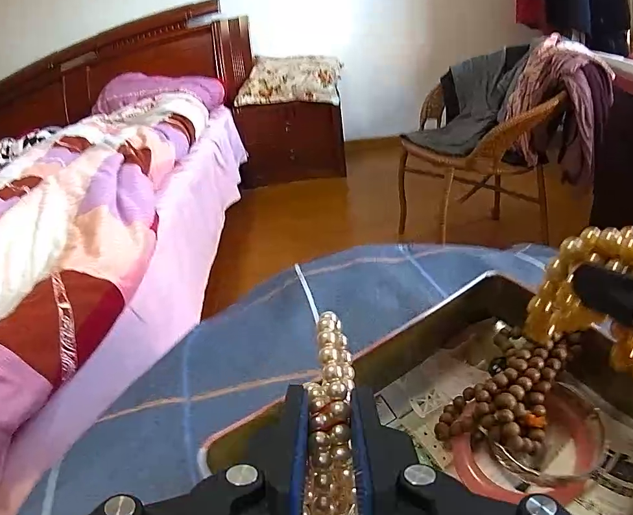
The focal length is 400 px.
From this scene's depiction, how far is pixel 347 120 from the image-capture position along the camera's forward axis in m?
2.297

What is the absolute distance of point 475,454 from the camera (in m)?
0.169

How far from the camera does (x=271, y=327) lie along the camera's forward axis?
0.259 m

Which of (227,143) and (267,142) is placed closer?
(227,143)

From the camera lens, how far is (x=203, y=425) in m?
0.200

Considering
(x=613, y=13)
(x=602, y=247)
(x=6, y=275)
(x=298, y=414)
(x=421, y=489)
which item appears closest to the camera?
(x=421, y=489)

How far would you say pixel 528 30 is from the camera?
6.583 ft

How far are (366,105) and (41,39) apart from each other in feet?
6.998

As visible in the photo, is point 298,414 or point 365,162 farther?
point 365,162

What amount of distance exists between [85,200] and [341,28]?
188.8 cm

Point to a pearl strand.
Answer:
[334,347]

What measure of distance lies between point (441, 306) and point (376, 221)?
1.477 meters

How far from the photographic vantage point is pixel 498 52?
1182 mm

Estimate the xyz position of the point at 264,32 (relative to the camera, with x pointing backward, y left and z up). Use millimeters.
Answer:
(-1986, 293, 1271)

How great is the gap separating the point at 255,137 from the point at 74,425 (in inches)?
68.39

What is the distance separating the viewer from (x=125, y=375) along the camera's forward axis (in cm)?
55.3

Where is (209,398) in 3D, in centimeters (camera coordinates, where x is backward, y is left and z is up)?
(-21.5, 6.2, -8.0)

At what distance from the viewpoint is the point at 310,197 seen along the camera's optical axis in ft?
6.286
